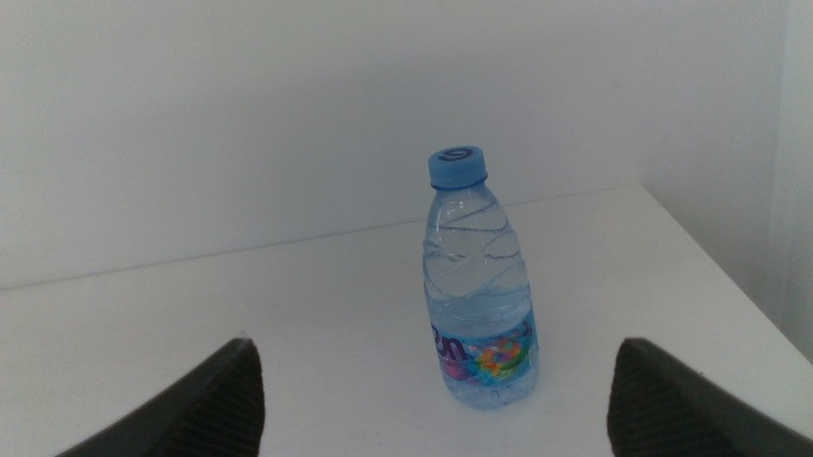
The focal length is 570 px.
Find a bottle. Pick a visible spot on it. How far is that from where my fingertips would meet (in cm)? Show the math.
Where the fingertips would meet: at (438, 380), depth ≈ 11.9 cm
Bottle: at (475, 278), depth ≈ 33.3 cm
Forward = object depth - fingertip depth = 33.3 - 11.9 = 21.4 cm
Right of the fingertips ≈ 3.3 cm
Down from the fingertips ≈ -0.2 cm
Distance = √(forward² + right² + down²) = √(21.4² + 3.3² + (-0.2)²) = 21.7 cm
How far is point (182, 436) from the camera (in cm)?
8.1
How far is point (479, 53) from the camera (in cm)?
58.2
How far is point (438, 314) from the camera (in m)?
0.349
